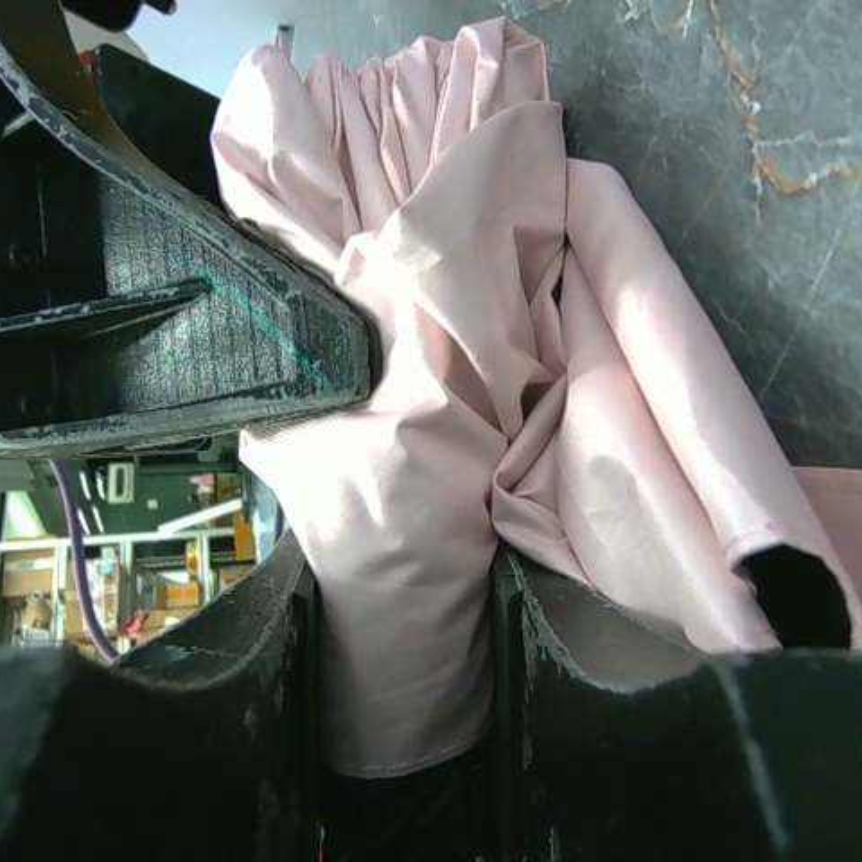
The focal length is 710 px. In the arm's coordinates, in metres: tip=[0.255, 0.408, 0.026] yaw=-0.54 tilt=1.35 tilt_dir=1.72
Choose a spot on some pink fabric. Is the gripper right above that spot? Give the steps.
Pink fabric: pixel (586, 426)
Going straight down, the gripper lands at: (521, 509)
Gap right in the picture: about 0.052 m
Gap up in the picture: about 0.020 m
Picture right, in the arm's axes = (cos(yaw), sin(yaw)) = (cos(-0.54), sin(-0.54)) = (0.858, -0.514)
Picture up, in the arm's axes = (-sin(yaw), cos(yaw)) = (0.514, 0.858)
Move = gap right * picture right + gap up * picture up = 0.052 * (0.858, -0.514) + 0.020 * (0.514, 0.858) = (0.055, -0.010) m
Goal = tip + move = (0.255, 0.408) + (0.055, -0.010) = (0.310, 0.398) m
Distance to move = sqrt(0.055^2 + (-0.010)^2) = 0.056 m
Lined up (within 0.02 m)? 0.056 >= 0.02, so no
